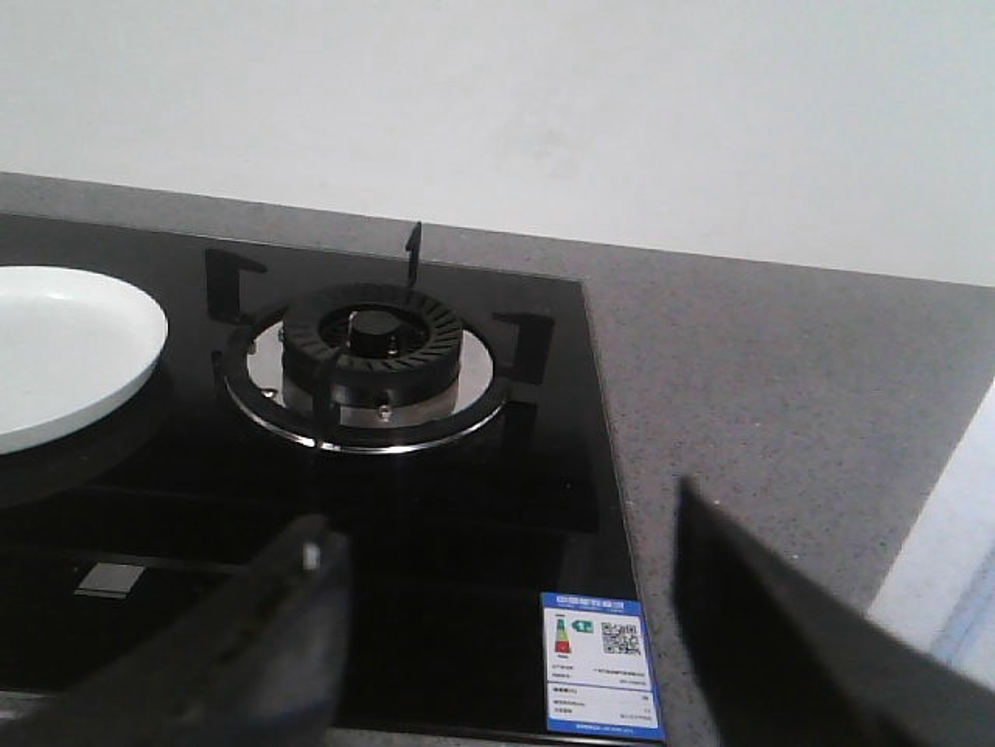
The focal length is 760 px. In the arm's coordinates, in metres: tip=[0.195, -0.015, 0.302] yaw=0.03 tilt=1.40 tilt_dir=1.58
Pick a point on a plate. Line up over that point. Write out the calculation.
Plate: at (62, 355)
Where the gripper would land: below the picture
Offset right in the picture ≈ -0.240 m
Offset up in the picture ≈ 0.300 m
Picture right, in the arm's axes = (cos(yaw), sin(yaw)) = (cos(0.03), sin(0.03)) = (1.000, 0.030)
Picture up, in the arm's axes = (-sin(yaw), cos(yaw)) = (-0.030, 1.000)
Move = offset right * picture right + offset up * picture up = -0.240 * (1.000, 0.030) + 0.300 * (-0.030, 1.000) = (-0.249, 0.293) m
New position = tip + move = (0.195, -0.015) + (-0.249, 0.293) = (-0.054, 0.278) m
Length of the move = sqrt((-0.249)^2 + 0.293^2) = 0.385 m
Lined up to begin with (within 0.02 m)? 0.385 >= 0.02, so no
